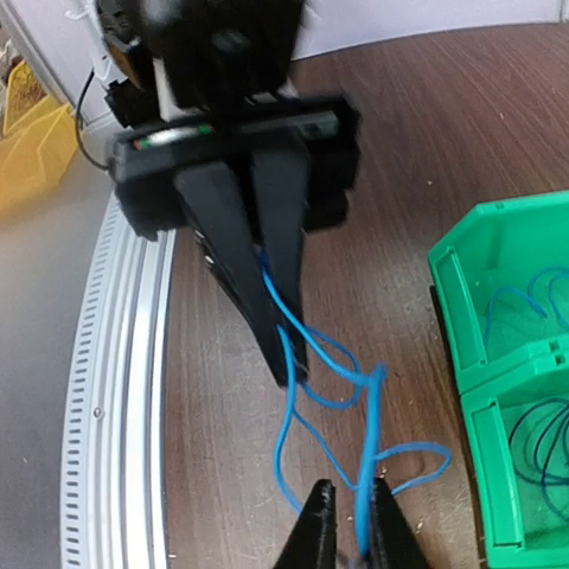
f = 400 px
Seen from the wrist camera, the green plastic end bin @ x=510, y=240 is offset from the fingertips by 13.1 cm right.
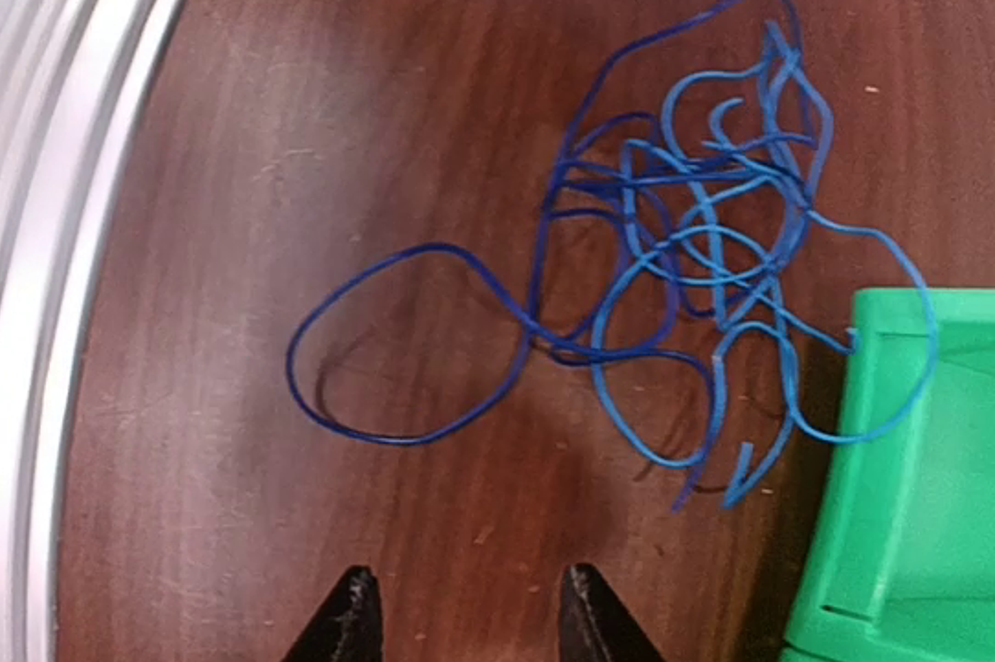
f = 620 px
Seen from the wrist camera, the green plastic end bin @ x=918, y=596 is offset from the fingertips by 18.4 cm right.
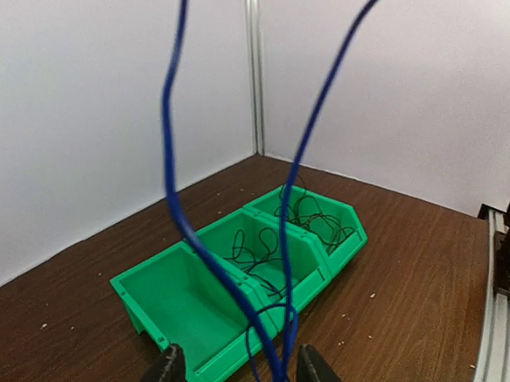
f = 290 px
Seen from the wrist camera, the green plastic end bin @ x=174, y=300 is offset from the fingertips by 9.6 cm left.
